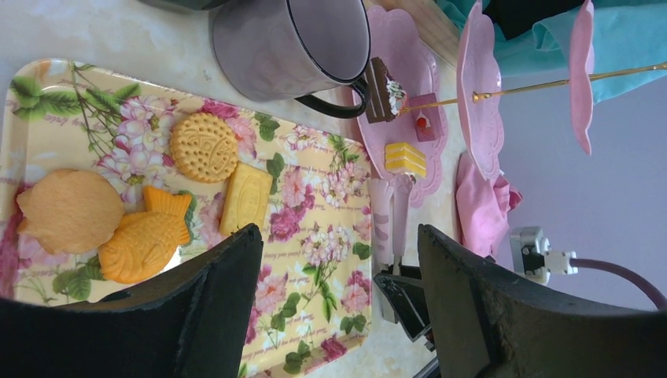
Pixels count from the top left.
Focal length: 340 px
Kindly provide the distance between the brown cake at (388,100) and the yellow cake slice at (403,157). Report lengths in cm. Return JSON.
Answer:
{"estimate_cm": 7.4}
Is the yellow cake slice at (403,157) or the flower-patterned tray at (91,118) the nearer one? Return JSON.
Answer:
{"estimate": "flower-patterned tray"}
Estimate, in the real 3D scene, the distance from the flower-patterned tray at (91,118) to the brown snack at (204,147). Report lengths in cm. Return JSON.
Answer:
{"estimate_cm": 6.4}
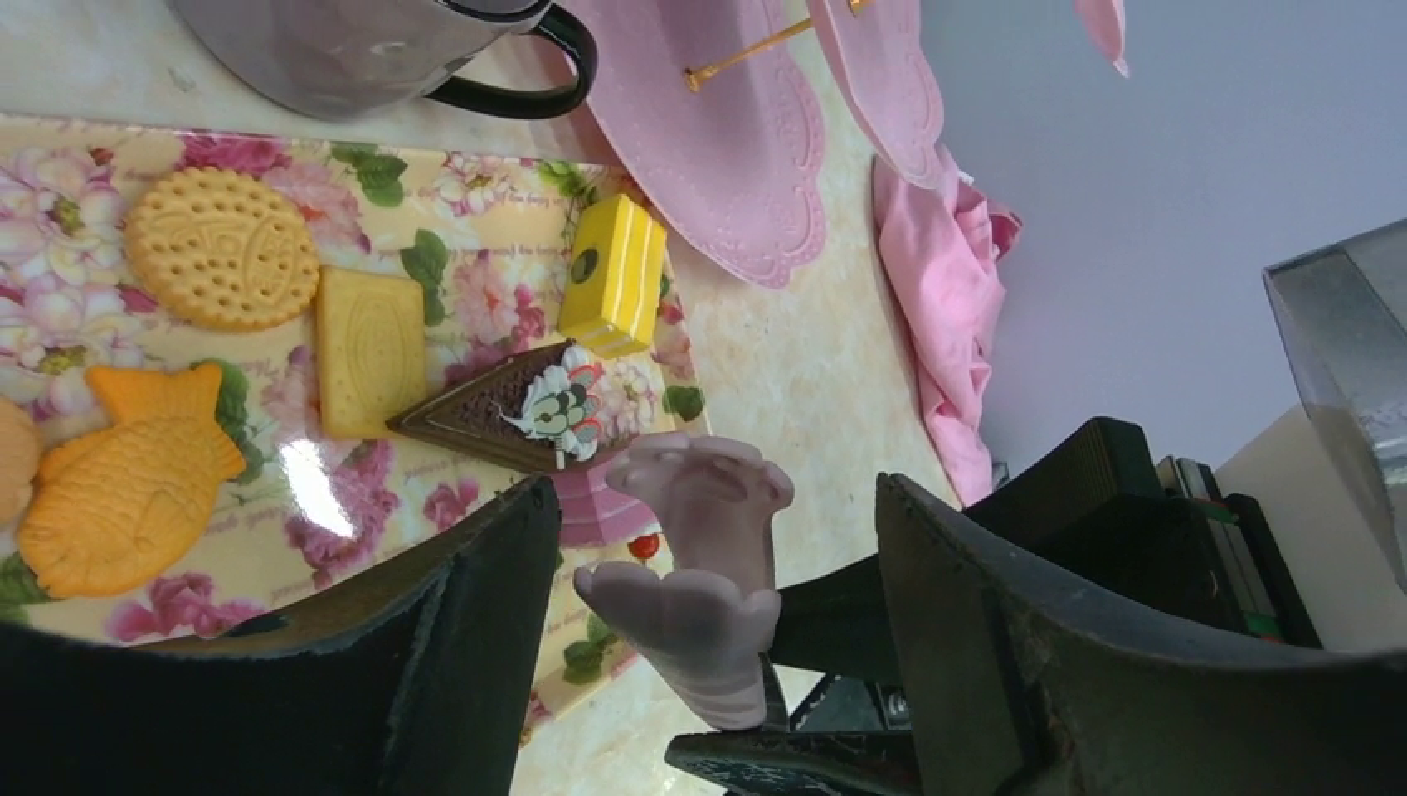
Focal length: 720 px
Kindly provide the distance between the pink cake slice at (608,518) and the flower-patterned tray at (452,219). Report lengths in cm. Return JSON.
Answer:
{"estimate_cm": 13.1}
